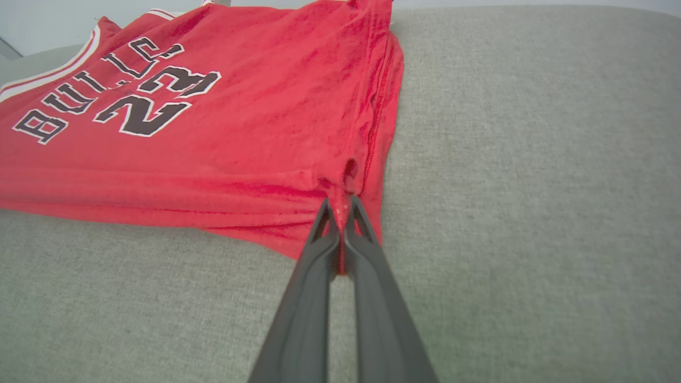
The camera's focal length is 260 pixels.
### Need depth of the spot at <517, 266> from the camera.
~0.13 meters

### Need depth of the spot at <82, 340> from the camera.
~0.14 meters

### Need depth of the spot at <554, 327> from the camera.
~0.12 meters

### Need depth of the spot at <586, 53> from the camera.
~0.21 meters

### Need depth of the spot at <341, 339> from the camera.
~0.12 meters

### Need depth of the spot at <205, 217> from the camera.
~0.16 meters

